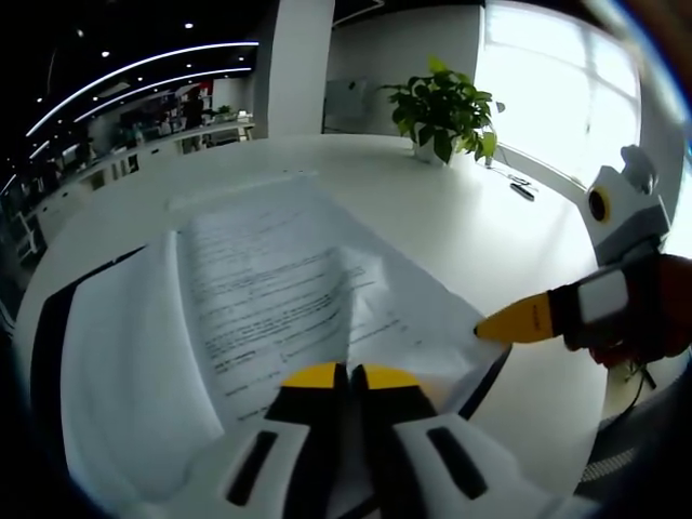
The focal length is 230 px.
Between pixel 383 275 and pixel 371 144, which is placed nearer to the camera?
pixel 383 275

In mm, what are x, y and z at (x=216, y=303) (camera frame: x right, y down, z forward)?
(-96, 32, 143)

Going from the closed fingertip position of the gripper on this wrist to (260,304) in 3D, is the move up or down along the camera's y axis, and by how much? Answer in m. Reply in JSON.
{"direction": "up", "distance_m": 0.027}

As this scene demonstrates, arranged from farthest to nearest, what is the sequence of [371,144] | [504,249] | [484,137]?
[371,144] → [484,137] → [504,249]

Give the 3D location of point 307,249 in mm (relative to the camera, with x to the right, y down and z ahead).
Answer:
(-38, -10, 209)

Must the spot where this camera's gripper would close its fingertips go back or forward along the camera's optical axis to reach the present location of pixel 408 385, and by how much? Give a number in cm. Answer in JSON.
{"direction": "back", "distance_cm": 3.4}

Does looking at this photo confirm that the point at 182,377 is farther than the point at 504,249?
No

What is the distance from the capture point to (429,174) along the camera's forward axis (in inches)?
20.65

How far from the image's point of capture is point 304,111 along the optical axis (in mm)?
2351

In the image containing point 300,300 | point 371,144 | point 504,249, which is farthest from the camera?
point 371,144

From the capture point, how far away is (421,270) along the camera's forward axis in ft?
0.670

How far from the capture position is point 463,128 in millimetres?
474

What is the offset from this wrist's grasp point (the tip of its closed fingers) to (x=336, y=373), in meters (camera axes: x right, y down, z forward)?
(-0.009, -0.005, -0.017)

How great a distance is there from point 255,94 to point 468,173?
283.3 cm

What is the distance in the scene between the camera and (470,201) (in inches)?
15.90

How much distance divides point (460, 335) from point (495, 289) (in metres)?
0.097

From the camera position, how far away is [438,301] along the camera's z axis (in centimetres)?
17.1

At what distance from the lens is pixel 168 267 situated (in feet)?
0.538

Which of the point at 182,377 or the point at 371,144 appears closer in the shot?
the point at 182,377

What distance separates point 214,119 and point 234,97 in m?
2.375

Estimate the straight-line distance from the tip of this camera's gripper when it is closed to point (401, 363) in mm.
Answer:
29

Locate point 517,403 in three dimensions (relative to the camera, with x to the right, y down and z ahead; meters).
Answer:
(0.119, 0.102, 0.102)

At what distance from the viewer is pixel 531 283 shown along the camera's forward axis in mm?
210

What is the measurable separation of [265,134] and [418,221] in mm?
2675

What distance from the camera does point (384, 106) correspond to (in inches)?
94.16

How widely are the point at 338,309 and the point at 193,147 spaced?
14.775 ft

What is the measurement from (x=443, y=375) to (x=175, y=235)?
287 mm
